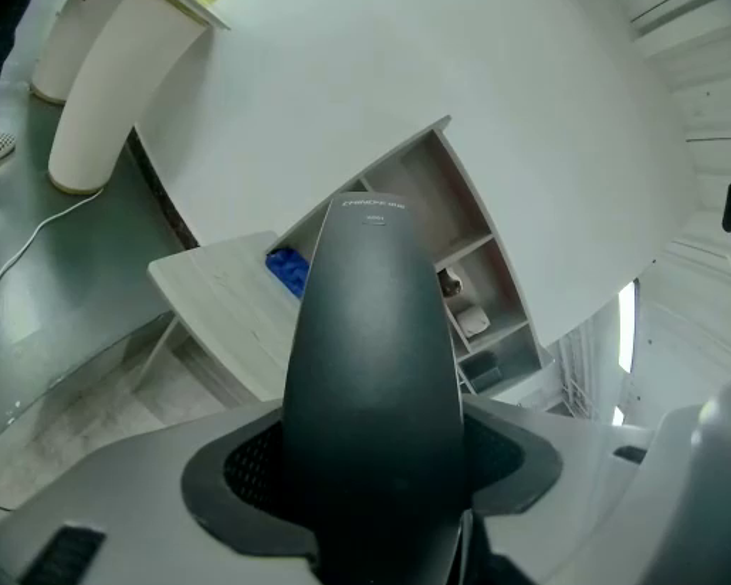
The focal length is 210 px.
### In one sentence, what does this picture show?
A wide-angle view past a dark gripper shows a compartmented shelf unit against a pale wall, with a light wooden surface next to it.

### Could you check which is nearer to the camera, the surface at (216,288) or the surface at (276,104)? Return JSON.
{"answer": "surface at (216,288)"}

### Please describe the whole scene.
A tilted wide-angle view shows an indoor room with a pale wall and a shelf unit divided into compartments that hold a few small items. A dark gripper part fills the middle of the view, with a blue item beside it on a pale wooden surface. Thick white cylindrical shapes stand on a greenish-grey floor at the upper left, near a white cable.

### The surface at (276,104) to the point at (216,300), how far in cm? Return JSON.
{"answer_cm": 70.4}

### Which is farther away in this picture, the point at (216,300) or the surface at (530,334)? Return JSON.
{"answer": "surface at (530,334)"}

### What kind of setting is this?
An indoor room with pale walls

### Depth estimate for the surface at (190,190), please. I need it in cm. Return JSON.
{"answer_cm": 71.2}

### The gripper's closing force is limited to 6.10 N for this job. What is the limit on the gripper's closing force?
The closing force is limited to 6.10 N.

